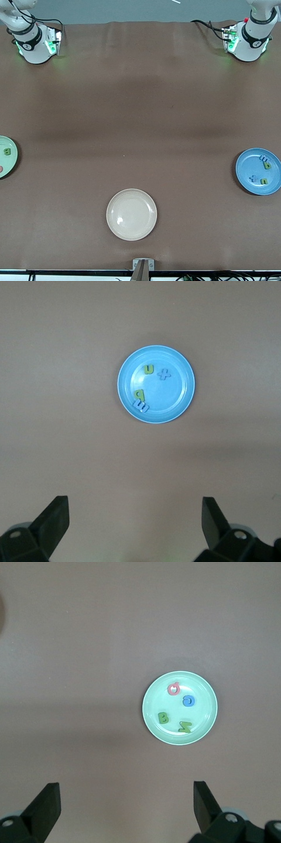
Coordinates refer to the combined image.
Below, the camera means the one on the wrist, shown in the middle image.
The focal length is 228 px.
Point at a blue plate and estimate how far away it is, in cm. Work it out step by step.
Position in the image: (178, 395)
Edge pixels: (117, 384), (195, 384)
Size in the image = 195 - 117 = 78 px
Real size ≈ 20.1 cm
Distance from the camera = focal length * real size / size in the image = 228 * 20.1 / 78 = 58.8 cm
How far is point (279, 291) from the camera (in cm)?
56.9
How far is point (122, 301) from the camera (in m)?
0.580
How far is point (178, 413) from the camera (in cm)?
59.6
